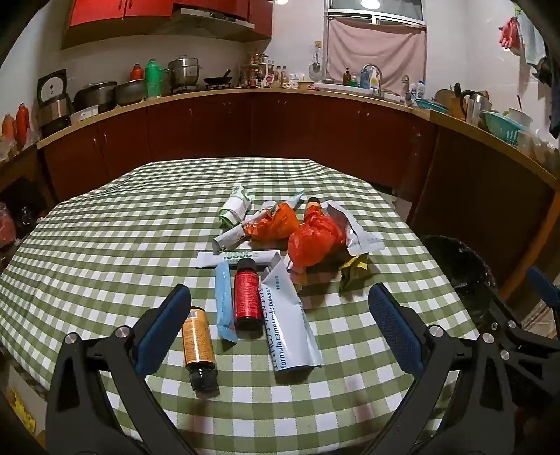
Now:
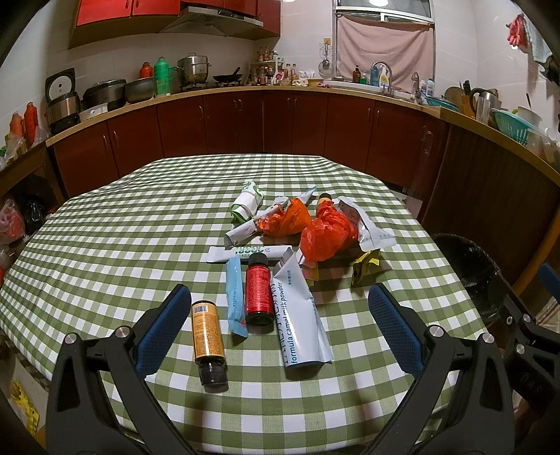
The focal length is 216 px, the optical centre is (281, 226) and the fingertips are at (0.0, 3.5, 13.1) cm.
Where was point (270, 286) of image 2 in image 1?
[258, 291]
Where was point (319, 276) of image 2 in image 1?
[307, 280]
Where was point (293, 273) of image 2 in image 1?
[281, 279]
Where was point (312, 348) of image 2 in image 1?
[301, 353]
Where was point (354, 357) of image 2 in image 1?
[344, 361]
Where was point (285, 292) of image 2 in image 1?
[273, 297]
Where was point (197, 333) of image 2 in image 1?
[187, 339]
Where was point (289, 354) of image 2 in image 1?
[278, 358]
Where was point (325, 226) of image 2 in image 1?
[312, 231]
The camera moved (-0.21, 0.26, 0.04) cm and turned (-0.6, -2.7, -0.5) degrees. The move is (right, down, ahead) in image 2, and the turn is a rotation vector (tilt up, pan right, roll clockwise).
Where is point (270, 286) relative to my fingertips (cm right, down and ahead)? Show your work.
Same point in image 1: (258, 291)
Lens distortion: small
Corrected for the turn = (258, 291) rotated by (0.6, 2.7, 0.5) degrees = (268, 288)
Disparity in x = 268 − 270 = -2 px, too small to triangulate
Depth by eye ≈ 19.4 cm
Right of the camera = (x − centre x) × depth / focal length = (270 − 281) × 19.4 / 216 = -1.0 cm
Down from the camera = (y − centre y) × depth / focal length = (286 − 226) × 19.4 / 216 = 5.4 cm
Offset = (right, down, depth) − fingertips = (-1.0, 5.4, 19.4) − (0.0, 3.5, 13.1) = (-1.0, 1.9, 6.3) cm
If I closed now, would that point be between the fingertips? no
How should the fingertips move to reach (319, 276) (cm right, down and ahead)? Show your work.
Same point in image 1: (307, 280)
Lens distortion: small
Corrected for the turn = (307, 280) rotated by (0.6, 2.7, 0.5) degrees = (317, 278)
Disparity in x = 317 − 319 = -2 px, too small to triangulate
Depth by eye ≈ 21.4 cm
Right of the camera = (x − centre x) × depth / focal length = (319 − 281) × 21.4 / 216 = 3.8 cm
Down from the camera = (y − centre y) × depth / focal length = (276 − 226) × 21.4 / 216 = 5.0 cm
Offset = (right, down, depth) − fingertips = (3.8, 5.0, 21.4) − (0.0, 3.5, 13.1) = (3.8, 1.5, 8.3) cm
If I closed now, would that point be between the fingertips? no
